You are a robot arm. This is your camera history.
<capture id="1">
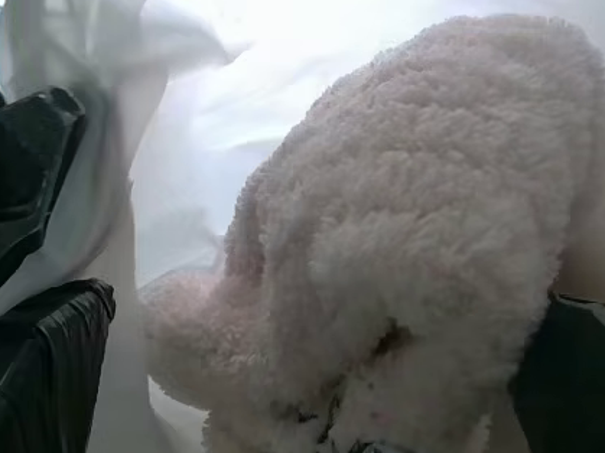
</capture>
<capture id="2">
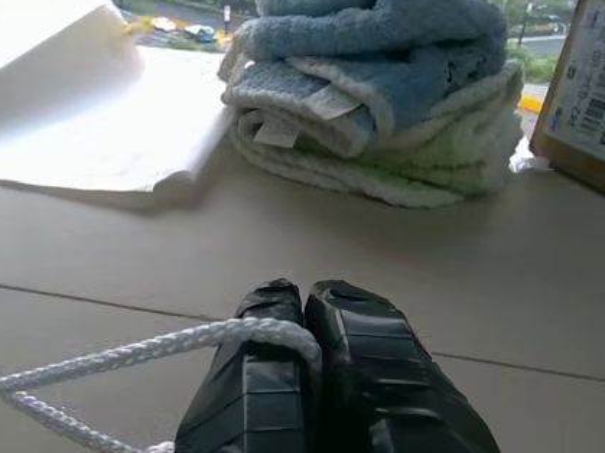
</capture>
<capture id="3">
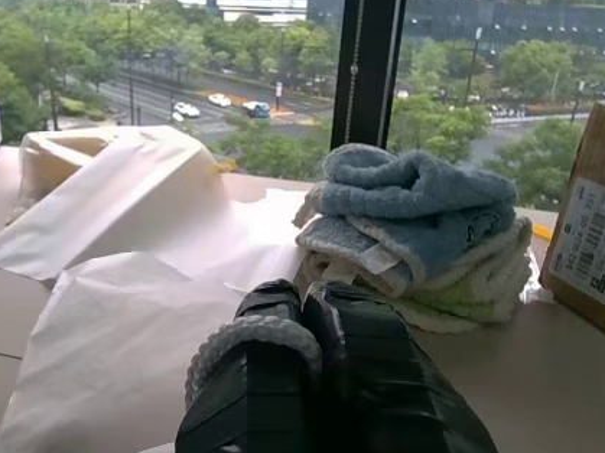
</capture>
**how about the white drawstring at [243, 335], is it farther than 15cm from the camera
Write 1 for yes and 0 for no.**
0

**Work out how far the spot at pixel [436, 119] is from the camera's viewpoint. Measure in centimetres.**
around 84cm

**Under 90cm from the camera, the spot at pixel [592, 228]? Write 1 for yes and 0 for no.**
1

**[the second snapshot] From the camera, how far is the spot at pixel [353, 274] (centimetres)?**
around 21cm

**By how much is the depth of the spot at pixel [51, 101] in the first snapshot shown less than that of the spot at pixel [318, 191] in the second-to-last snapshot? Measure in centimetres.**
17cm

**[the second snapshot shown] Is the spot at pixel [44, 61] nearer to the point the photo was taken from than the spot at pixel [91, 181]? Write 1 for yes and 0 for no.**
0

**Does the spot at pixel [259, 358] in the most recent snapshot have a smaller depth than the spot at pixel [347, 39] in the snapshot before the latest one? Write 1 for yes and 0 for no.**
1

